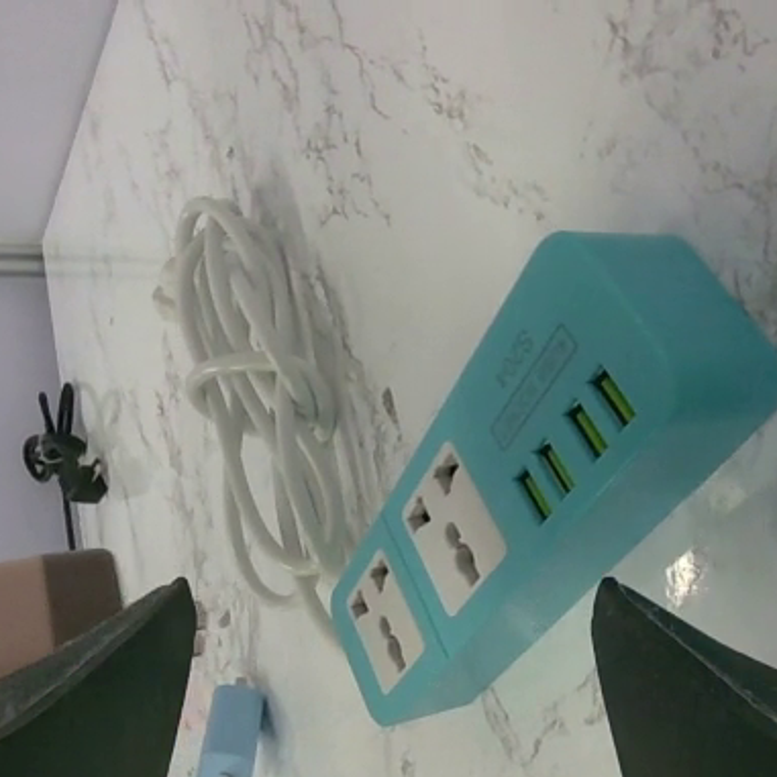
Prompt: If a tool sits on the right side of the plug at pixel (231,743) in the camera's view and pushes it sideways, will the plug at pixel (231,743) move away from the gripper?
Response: yes

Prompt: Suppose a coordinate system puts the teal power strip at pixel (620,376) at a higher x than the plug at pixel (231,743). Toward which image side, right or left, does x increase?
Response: right

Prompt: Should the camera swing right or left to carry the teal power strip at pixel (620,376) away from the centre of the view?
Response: left

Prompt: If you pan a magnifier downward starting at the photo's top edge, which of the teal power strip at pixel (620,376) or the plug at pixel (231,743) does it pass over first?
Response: the teal power strip

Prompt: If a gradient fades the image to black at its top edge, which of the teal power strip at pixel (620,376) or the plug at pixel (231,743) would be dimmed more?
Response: the teal power strip

